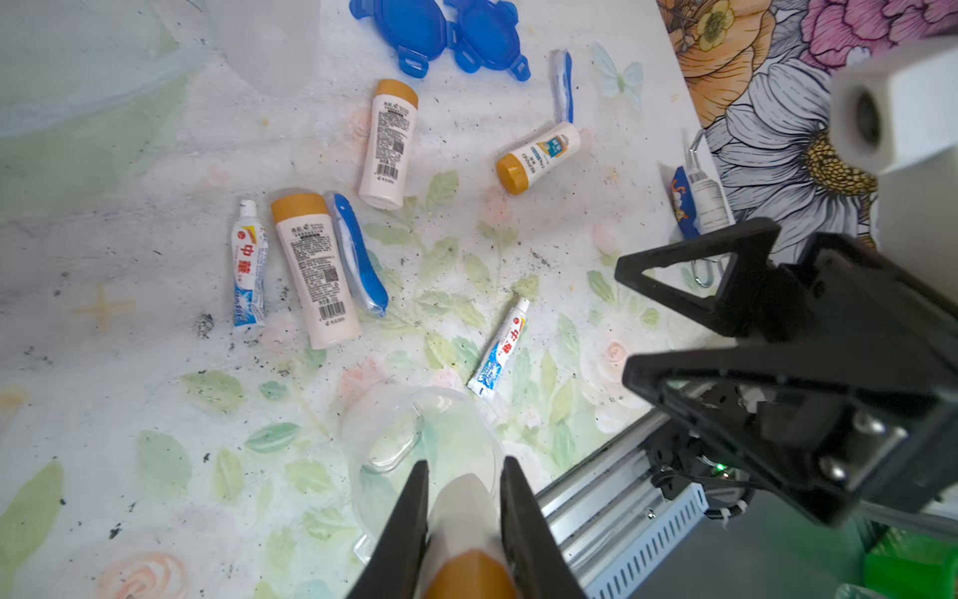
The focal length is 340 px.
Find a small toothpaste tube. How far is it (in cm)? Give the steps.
Location: (484, 381)
Endpoints: (477, 394), (529, 304)
Size in pixels = √((529 - 477)² + (394 - 304)²) = 104 px
Physical size ≈ 10.1 cm
Depth = focal length · physical size / size in pixels = 340 · 10.1 / 104 = 33.0 cm
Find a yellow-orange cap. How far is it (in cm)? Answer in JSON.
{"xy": [301, 204], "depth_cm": 27.4}
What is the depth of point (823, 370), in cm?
10.5
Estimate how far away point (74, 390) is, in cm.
21.8
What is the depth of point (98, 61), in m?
0.254
